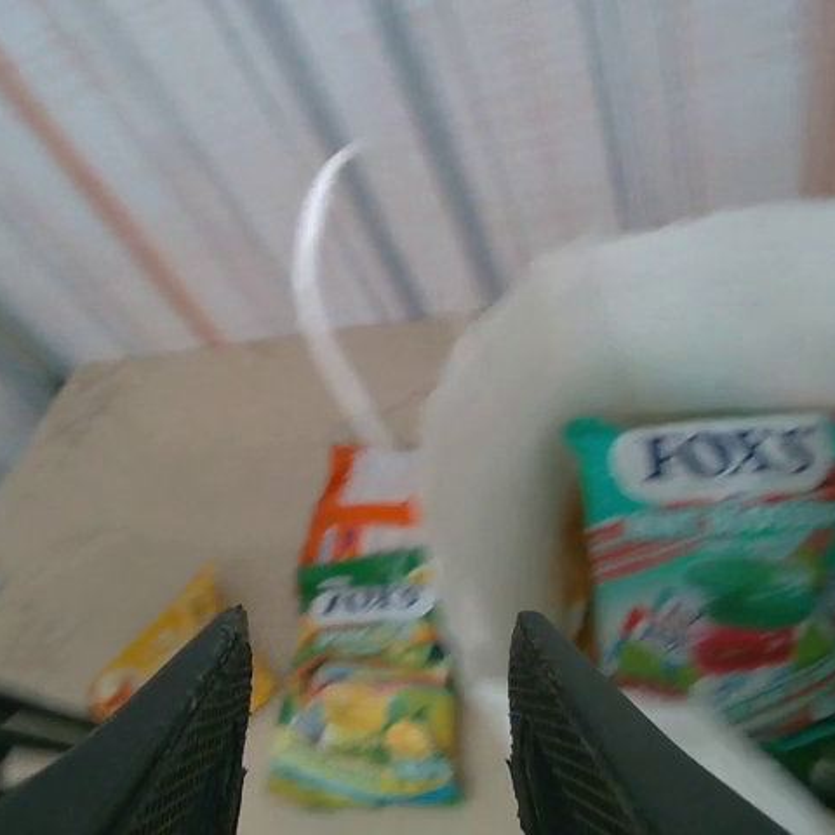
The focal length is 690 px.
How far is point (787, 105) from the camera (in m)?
0.452
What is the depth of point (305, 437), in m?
0.659
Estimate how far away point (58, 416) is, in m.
0.872
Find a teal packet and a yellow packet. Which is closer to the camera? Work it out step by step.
Teal packet: pixel (719, 521), depth ≈ 29.2 cm
Yellow packet: pixel (197, 604), depth ≈ 55.5 cm
Comparison: 29.2 < 55.5
Answer: teal packet
